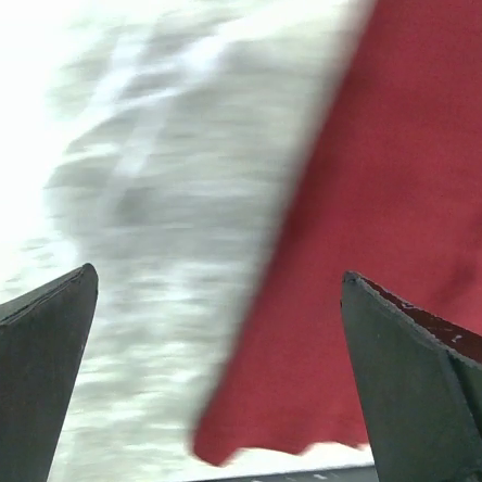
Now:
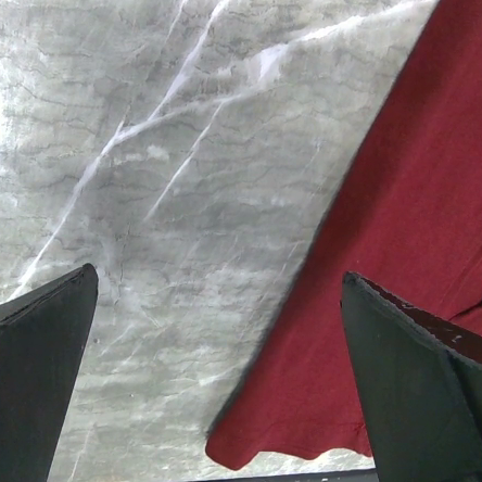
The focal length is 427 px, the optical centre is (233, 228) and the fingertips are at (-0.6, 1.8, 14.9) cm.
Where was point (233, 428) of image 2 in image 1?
[213, 424]
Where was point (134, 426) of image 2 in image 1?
[112, 426]
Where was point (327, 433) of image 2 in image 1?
[311, 426]
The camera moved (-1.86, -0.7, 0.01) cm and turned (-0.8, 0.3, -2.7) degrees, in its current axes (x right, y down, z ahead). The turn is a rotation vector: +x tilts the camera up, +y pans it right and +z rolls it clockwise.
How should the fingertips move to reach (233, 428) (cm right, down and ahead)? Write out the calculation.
Same point in image 1: (213, 424)
Lens distortion: small
With the camera's turn undone = (213, 424) rotated by (0.8, -0.3, 2.7) degrees = (202, 416)
Shift in x = 202 − 233 = -31 px
Pixels from centre = 202 − 233 = -31 px
Depth = (focal length × move right − pixels from centre × move ahead) / shift = (427 × (-1.86) − (-31) × 0.01) / (-31) = (-794.22 − (-0.31)) / (-31) = -793.91 / (-31) = 25.6 cm
Right of the camera = (x − centre x) × depth / focal length = (233 − 233) × 25.6 / 427 = 0.0 cm
Down from the camera = (y − centre y) × depth / focal length = (428 − 228) × 25.6 / 427 = 12.0 cm
Offset = (right, down, depth) − fingertips = (0.0, 12.0, 25.6) − (-0.6, 1.8, 14.9) = (0.6, 10.2, 10.7) cm
Between the fingers? no
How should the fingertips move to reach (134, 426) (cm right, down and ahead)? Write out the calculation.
Same point in image 1: (112, 426)
Lens distortion: small
With the camera's turn undone = (112, 426) rotated by (0.8, -0.3, 2.7) degrees = (101, 413)
Shift in x = 101 − 134 = -33 px
Pixels from centre = 101 − 233 = -132 px
Depth = (focal length × move right − pixels from centre × move ahead) / shift = (427 × (-1.86) − (-132) × 0.01) / (-33) = (-794.22 − (-1.32)) / (-33) = -792.9 / (-33) = 24.0 cm
Right of the camera ≈ -5.7 cm
Down from the camera ≈ 11.2 cm
Offset = (right, down, depth) − fingertips = (-5.7, 11.2, 24.0) − (-0.6, 1.8, 14.9) = (-5.1, 9.4, 9.1) cm
Between the fingers? no
